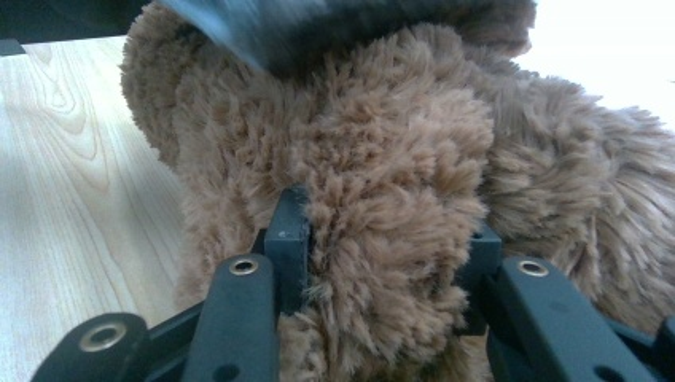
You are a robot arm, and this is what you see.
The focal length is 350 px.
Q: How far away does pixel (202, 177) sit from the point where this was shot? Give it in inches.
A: 4.3 in
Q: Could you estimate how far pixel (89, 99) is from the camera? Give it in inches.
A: 11.8 in
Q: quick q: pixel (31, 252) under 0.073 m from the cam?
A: No
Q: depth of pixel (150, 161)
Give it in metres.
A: 0.242 m
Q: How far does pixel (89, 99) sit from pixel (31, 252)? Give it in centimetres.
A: 17.7 cm
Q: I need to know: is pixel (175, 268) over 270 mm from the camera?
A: No
